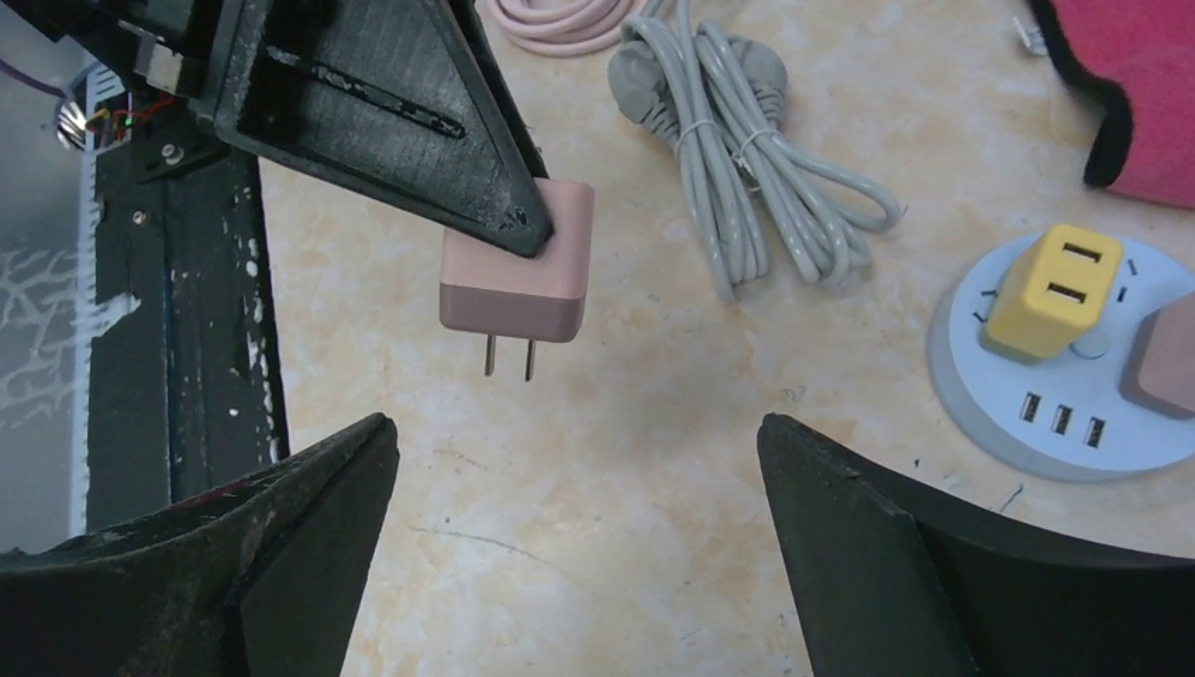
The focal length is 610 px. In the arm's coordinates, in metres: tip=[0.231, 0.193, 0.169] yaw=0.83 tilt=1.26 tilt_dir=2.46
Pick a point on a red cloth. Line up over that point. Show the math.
Red cloth: pixel (1118, 41)
Going straight down, the gripper lands at: (639, 507)
Error right in the picture ≈ 0.259 m
Error up in the picture ≈ 0.228 m
Picture right, in the arm's axes = (cos(yaw), sin(yaw)) = (cos(0.83), sin(0.83)) = (0.675, 0.738)
Picture up, in the arm's axes = (-sin(yaw), cos(yaw)) = (-0.738, 0.675)
Move = error right × picture right + error up × picture up = 0.259 × (0.675, 0.738) + 0.228 × (-0.738, 0.675) = (0.007, 0.345) m
Target = tip + move = (0.231, 0.193) + (0.007, 0.345) = (0.238, 0.538) m
Distance to move = √(0.007² + 0.345²) = 0.345 m
Already lined up (within 0.02 m)? 0.345 ≥ 0.02, so no
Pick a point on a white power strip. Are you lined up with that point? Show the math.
White power strip: pixel (1043, 415)
Going straight down, the gripper lands at: (639, 507)
Error right in the picture ≈ 0.171 m
Error up in the picture ≈ 0.029 m
Picture right, in the arm's axes = (cos(yaw), sin(yaw)) = (cos(0.83), sin(0.83)) = (0.675, 0.738)
Picture up, in the arm's axes = (-sin(yaw), cos(yaw)) = (-0.738, 0.675)
Move = error right × picture right + error up × picture up = 0.171 × (0.675, 0.738) + 0.029 × (-0.738, 0.675) = (0.094, 0.146) m
Target = tip + move = (0.231, 0.193) + (0.094, 0.146) = (0.325, 0.339) m
Distance to move = √(0.094² + 0.146²) = 0.174 m
Lined up (within 0.02 m)? 0.174 ≥ 0.02, so no
